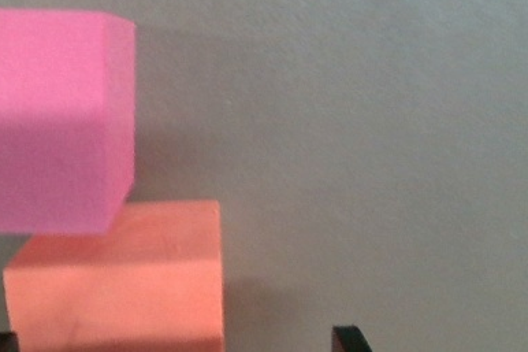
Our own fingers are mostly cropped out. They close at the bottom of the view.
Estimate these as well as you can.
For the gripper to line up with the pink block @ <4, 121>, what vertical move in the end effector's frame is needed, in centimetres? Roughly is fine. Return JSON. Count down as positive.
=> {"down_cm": -7}
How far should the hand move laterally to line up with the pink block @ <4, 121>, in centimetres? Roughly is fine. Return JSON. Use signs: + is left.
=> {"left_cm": 5}
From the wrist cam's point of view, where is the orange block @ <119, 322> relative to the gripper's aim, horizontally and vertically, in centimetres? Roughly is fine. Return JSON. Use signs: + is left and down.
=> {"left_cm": 2, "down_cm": -1}
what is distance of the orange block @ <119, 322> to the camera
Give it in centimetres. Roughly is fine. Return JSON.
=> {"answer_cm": 15}
